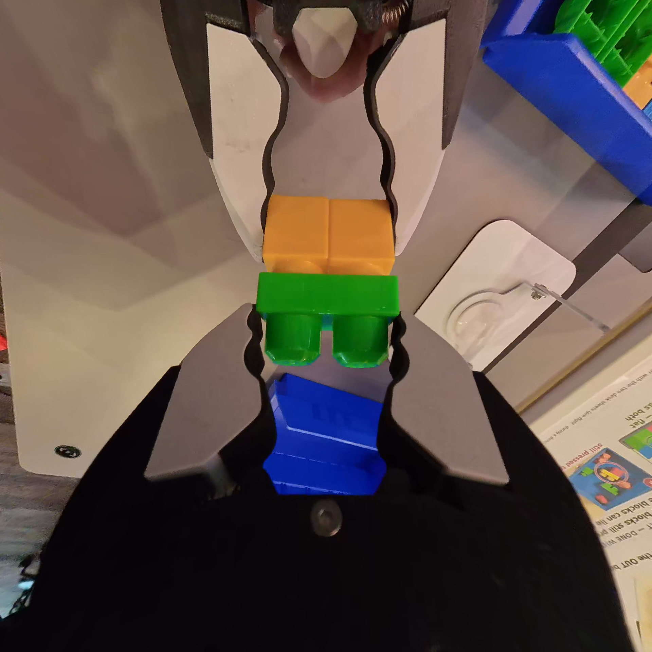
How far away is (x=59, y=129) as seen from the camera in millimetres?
219

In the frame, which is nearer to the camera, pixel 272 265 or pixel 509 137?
pixel 272 265

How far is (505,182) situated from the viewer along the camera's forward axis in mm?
280

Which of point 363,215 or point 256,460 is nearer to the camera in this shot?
point 256,460

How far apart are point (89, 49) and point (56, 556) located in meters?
0.307

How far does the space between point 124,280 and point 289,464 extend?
15.38 inches

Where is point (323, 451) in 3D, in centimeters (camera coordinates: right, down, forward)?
(-0.5, 23.6, 51.4)

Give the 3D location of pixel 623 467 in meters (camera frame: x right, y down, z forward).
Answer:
(0.225, 0.107, 0.207)

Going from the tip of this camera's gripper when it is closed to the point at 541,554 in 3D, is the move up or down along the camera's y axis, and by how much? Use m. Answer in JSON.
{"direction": "down", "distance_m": 0.048}

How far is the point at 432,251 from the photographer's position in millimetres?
314

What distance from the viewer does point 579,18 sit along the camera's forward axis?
0.617ft

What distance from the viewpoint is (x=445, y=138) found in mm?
117

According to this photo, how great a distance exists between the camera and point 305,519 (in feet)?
0.164

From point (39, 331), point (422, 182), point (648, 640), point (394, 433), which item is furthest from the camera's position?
point (39, 331)

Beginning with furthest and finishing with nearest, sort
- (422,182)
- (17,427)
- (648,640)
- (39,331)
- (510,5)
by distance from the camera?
(17,427) > (39,331) > (648,640) > (510,5) > (422,182)

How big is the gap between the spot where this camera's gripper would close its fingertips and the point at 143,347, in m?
0.304

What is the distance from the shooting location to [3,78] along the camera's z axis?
0.199 m

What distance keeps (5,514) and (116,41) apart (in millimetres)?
3013

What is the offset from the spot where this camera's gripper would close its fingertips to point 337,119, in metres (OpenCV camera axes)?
(0.009, -0.171, 0.091)

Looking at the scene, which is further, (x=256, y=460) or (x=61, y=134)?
(x=61, y=134)

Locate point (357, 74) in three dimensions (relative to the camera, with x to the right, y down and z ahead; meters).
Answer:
(0.015, -0.123, 0.134)

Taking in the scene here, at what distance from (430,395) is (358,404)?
0.350 metres

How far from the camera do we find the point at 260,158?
0.117 metres

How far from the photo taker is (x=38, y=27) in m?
0.188

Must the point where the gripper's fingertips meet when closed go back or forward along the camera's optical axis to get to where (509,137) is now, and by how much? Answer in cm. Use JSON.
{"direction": "forward", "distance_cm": 11.3}

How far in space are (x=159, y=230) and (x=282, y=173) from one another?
5.26 inches

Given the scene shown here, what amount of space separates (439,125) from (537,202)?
0.261m
